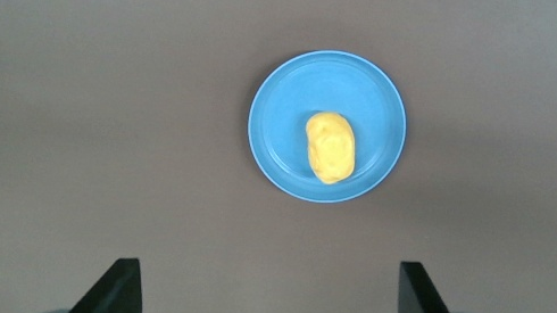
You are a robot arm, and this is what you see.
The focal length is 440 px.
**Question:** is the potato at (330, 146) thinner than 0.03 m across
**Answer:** No.

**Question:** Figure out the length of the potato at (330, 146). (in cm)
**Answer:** 8.9 cm.

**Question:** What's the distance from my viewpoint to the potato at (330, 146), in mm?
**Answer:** 532 mm.

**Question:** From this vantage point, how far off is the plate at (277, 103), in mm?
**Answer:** 557 mm.

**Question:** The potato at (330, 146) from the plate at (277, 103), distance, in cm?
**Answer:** 8.7 cm.

